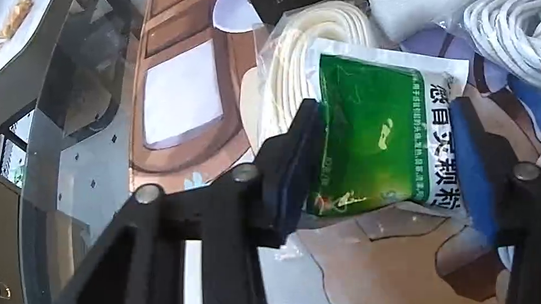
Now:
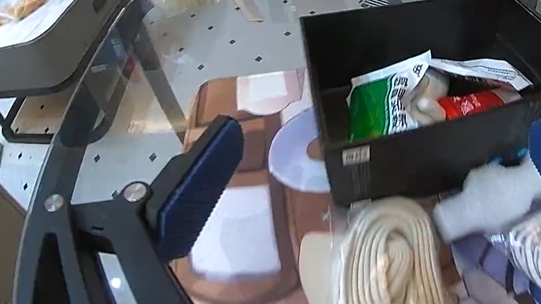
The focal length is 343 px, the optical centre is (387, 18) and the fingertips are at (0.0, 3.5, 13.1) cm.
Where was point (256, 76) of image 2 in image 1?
out of view
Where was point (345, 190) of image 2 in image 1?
out of view
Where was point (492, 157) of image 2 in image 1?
out of view
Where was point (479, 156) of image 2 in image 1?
out of view
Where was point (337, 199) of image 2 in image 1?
[261, 13]
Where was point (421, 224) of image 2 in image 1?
[352, 16]
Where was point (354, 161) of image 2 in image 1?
out of view
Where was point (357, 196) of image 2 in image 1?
[282, 6]
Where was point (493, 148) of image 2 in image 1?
out of view
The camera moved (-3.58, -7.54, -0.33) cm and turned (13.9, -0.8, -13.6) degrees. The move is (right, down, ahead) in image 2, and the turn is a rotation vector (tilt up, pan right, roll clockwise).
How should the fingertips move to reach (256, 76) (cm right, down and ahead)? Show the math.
In image 1: out of view, so can't triangulate
Depth by eye ≈ 28.8 cm
Right of the camera ≈ -11.7 cm
Down from the camera ≈ 5.2 cm
Offset = (right, down, depth) - fingertips = (-11.7, 5.2, 28.8) - (0.0, 3.5, 13.1) = (-11.7, 1.7, 15.7) cm
Between the fingers? no
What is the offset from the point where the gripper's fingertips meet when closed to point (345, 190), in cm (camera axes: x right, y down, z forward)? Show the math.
In image 1: out of view, so can't triangulate
Depth by eye ≈ 16.2 cm
Right of the camera ≈ -2.2 cm
Down from the camera ≈ 9.0 cm
Offset = (right, down, depth) - fingertips = (-2.2, 9.0, 16.2) - (0.0, 3.5, 13.1) = (-2.2, 5.5, 3.1) cm
Between the fingers? no
